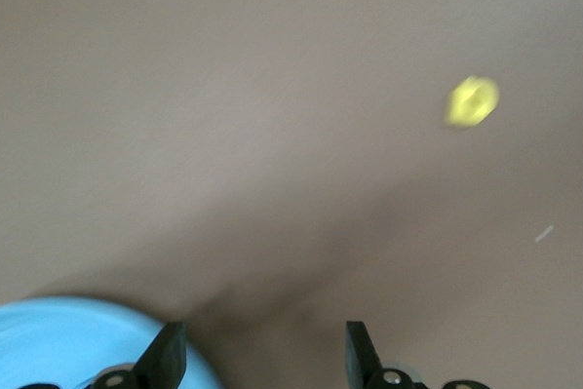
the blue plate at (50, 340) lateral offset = 5.1in left
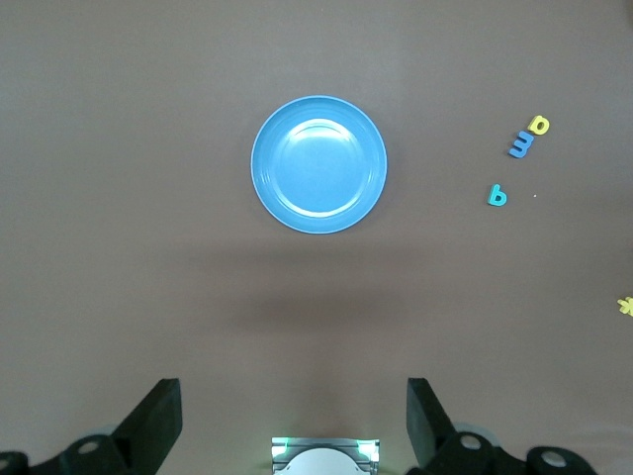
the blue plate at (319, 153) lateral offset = 0.4in right
